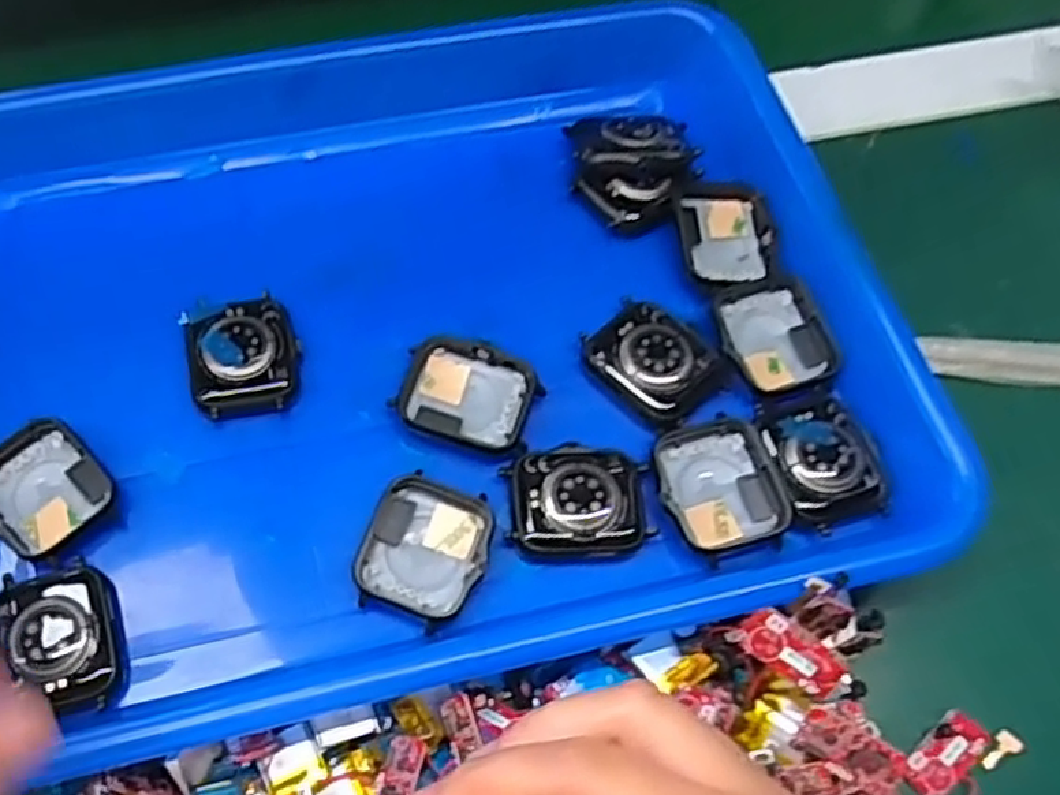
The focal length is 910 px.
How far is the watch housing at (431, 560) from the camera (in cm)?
28.7
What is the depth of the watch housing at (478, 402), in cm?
30.7
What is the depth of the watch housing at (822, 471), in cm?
30.1
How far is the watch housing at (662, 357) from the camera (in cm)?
31.2
